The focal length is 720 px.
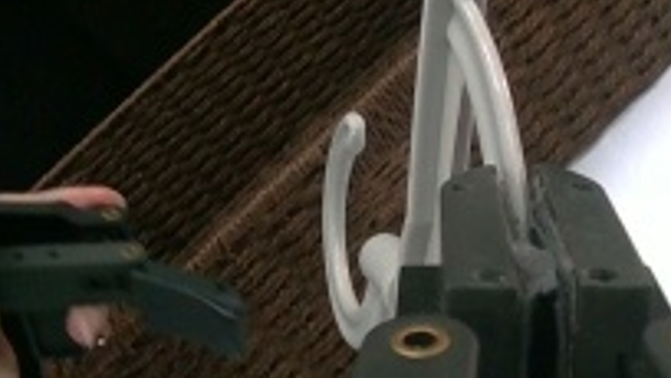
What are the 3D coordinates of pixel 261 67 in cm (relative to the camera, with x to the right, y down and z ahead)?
(-5.3, -9.2, 55.7)

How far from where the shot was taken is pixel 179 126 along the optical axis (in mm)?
549

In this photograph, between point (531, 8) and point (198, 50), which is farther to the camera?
point (198, 50)

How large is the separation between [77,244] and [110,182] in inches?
11.50

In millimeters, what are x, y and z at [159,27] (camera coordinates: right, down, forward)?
(-258, -243, 1134)

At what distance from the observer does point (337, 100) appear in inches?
23.25

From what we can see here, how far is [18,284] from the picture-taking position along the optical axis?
0.25m

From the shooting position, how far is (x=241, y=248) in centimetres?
31.8

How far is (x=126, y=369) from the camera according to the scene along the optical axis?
0.32 meters

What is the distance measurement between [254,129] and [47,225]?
12.17 inches

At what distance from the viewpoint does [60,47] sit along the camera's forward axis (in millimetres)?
1083

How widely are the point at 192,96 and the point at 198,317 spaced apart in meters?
0.32

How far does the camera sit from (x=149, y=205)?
56.0 cm

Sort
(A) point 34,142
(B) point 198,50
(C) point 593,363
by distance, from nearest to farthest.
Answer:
(C) point 593,363 → (B) point 198,50 → (A) point 34,142

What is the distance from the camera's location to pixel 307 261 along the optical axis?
33.3cm

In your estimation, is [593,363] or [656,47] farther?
[656,47]

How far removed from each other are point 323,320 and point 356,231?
0.05 meters

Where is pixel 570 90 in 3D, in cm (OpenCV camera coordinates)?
(12.4, -5.2, 36.2)

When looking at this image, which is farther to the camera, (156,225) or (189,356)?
(156,225)

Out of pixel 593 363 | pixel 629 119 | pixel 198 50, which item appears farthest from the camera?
pixel 198 50

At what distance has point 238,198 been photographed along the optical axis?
1.920ft

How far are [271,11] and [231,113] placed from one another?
82 mm

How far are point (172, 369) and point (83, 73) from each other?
86.8 centimetres
